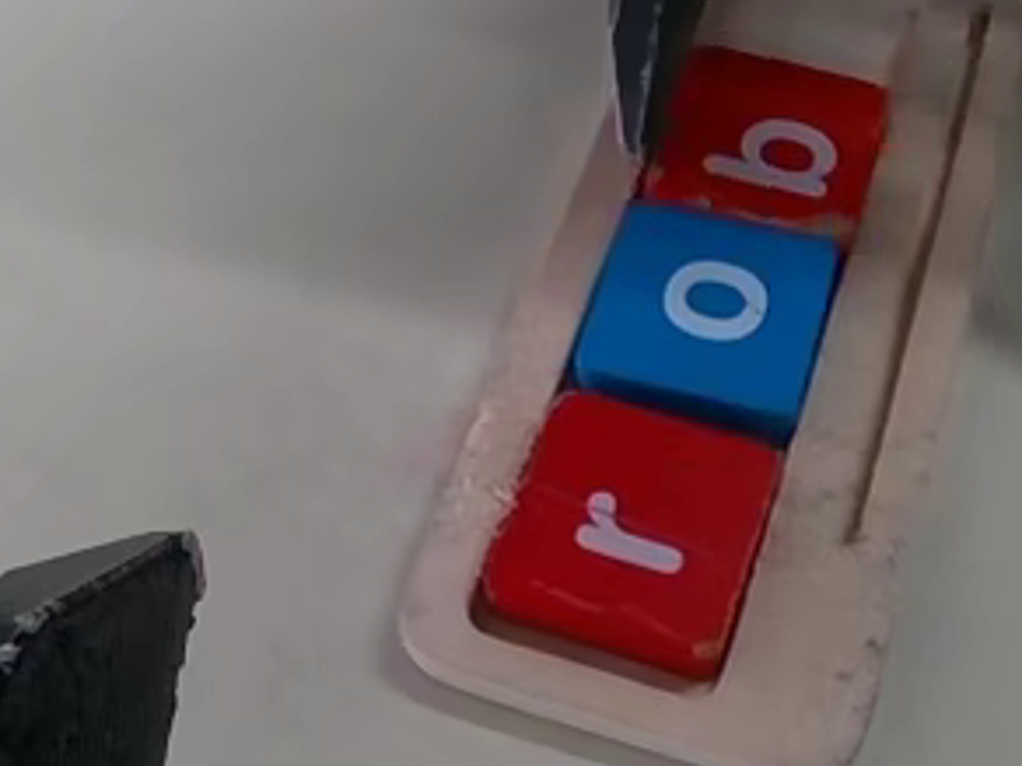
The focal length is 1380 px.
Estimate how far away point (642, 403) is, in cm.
18.6
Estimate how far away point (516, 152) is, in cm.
21.4
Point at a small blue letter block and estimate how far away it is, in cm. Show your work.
Pixel: (705, 323)
Endpoints: (598, 283), (816, 346)
Size in pixels = √((816 - 598)² + (346 - 283)²) = 227 px
Real size ≈ 3.1 cm
Depth = focal length · real size / size in pixels = 1380 · 3.1 / 227 = 18.8 cm
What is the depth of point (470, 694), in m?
0.17
